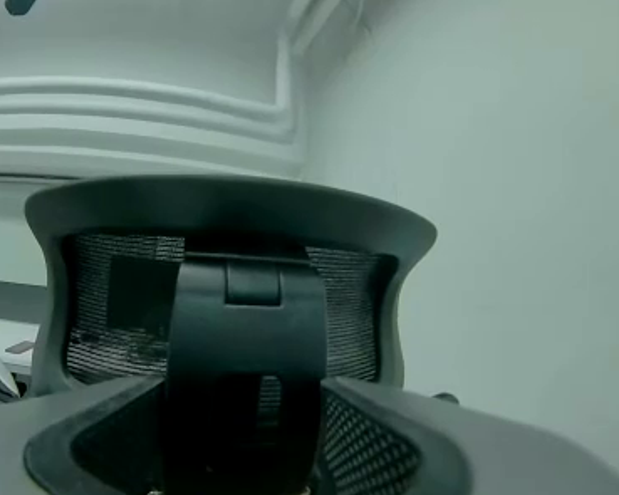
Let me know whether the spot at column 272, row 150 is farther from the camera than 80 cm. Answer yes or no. Yes.
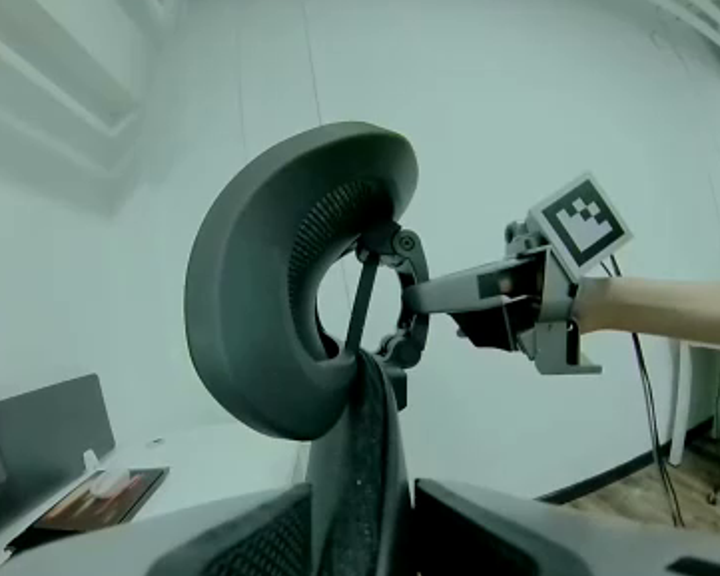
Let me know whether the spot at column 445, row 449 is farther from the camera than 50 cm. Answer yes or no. Yes.
